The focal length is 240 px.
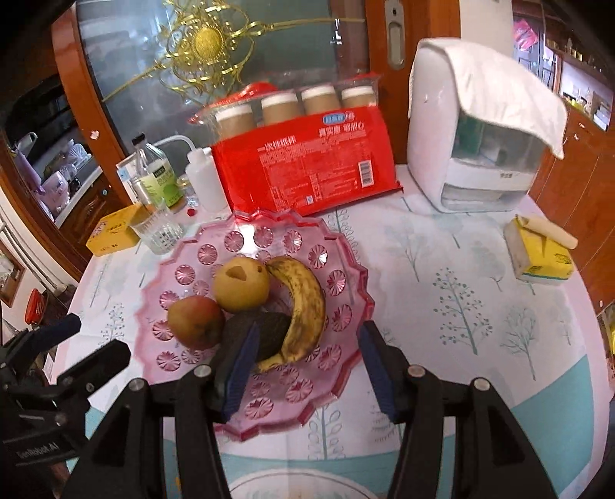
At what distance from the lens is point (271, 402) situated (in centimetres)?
18.9

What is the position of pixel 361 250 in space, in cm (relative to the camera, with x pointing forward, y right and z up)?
(33.8, 7.7, 2.0)

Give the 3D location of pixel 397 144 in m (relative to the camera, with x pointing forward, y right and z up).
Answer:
(0.435, 0.193, 0.258)

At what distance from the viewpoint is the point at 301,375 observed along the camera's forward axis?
21.3cm

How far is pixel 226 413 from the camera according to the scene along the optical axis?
0.063 metres

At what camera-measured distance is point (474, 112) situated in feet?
0.587

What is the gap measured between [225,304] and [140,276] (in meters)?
0.252

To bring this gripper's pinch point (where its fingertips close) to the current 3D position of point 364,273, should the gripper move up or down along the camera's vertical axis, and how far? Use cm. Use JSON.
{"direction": "up", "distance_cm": 2.8}

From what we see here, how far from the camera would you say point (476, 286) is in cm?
27.4

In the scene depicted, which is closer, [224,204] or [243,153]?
[243,153]

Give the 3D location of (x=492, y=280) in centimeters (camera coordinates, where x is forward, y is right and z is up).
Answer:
(27.4, 27.8, -2.4)

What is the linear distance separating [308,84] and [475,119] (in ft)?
1.069

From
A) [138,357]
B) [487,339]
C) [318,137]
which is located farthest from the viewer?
[318,137]

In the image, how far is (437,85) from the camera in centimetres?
21.4

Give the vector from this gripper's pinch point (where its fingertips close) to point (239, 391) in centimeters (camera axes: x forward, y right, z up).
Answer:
(-5.2, -2.7, -1.2)

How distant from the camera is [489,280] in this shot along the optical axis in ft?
0.903

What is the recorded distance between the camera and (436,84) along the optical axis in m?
0.216

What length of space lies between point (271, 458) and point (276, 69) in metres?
0.609

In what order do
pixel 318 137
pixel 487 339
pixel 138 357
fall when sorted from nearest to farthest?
pixel 138 357
pixel 487 339
pixel 318 137

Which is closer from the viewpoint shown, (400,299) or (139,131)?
(400,299)

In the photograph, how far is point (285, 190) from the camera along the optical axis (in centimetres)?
33.0

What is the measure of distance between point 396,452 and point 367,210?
360 millimetres

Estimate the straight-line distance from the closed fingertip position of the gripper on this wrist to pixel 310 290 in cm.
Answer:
11.4

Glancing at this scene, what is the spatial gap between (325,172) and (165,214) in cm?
28.5

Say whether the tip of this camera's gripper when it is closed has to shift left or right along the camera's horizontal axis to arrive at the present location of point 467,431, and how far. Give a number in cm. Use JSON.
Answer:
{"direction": "right", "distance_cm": 4.4}

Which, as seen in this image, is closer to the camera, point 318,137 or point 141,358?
point 141,358

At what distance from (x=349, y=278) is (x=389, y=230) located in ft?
0.507
